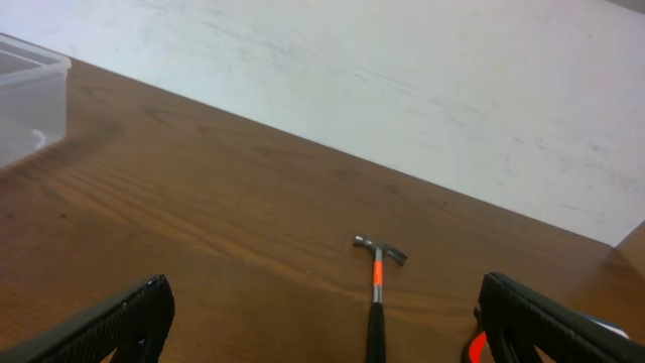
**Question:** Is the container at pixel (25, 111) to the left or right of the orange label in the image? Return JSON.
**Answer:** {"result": "left"}

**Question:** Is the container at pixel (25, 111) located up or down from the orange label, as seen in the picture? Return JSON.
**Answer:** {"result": "up"}

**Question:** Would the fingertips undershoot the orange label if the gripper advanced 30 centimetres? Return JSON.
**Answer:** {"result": false}

